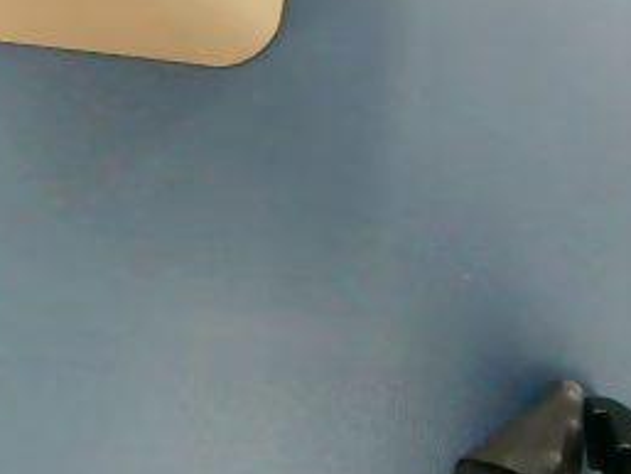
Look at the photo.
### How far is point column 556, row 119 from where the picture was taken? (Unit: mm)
147 millimetres.

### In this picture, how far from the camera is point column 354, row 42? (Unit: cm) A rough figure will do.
16 centimetres.

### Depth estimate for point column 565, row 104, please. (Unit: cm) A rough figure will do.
15 centimetres.

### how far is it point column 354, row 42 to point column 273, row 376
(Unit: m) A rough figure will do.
0.05 metres.

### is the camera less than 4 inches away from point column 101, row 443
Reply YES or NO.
NO.

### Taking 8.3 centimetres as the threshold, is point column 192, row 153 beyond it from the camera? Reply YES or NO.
YES.

